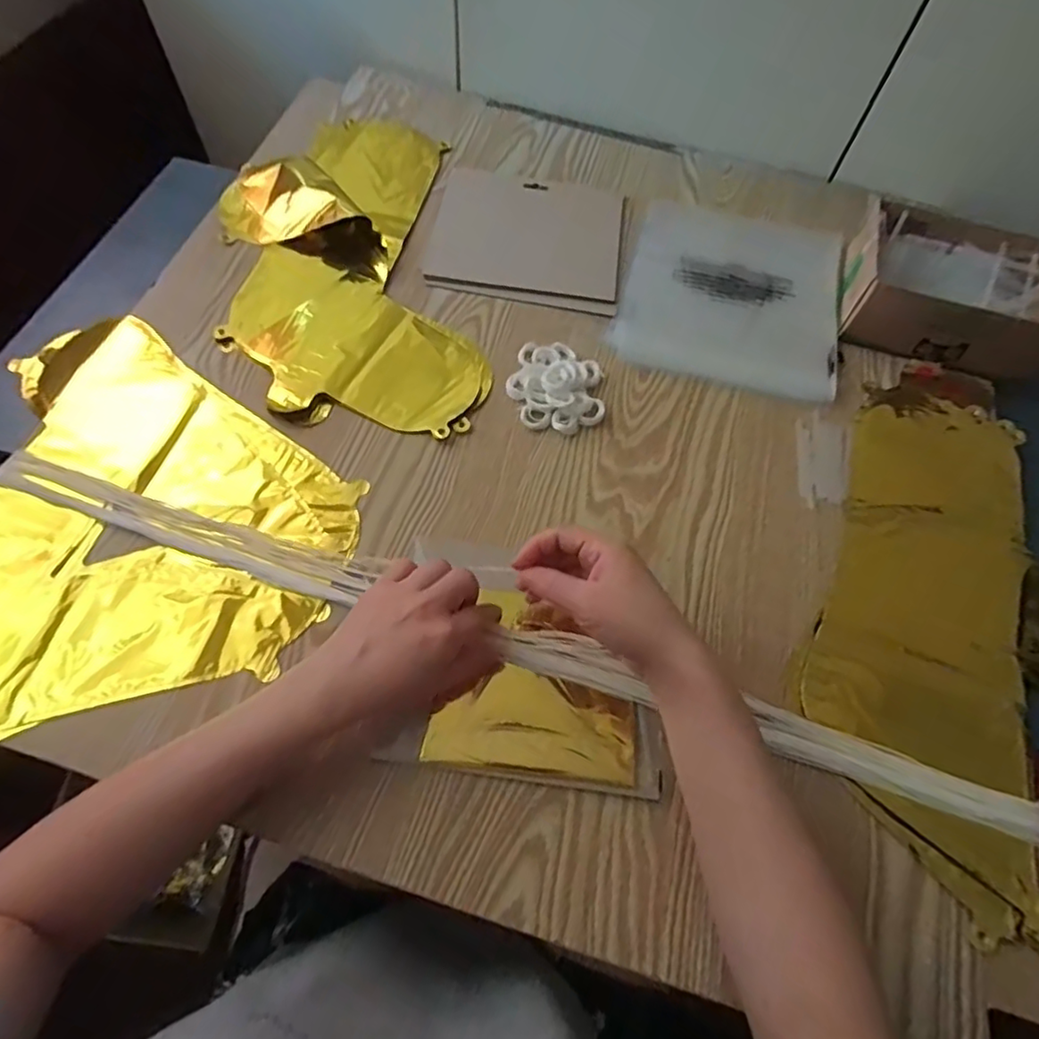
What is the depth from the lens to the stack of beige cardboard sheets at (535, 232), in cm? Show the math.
Edges: (434, 219), (620, 255)
Physical size across the view: about 19.7 cm
Apparent size = sqrt((620 - 434)^2 + (255 - 219)^2) = 189 px
Focal length: about 610 px
Depth = focal length * physical size / apparent size = 610 * 19.7 / 189 = 63.6 cm
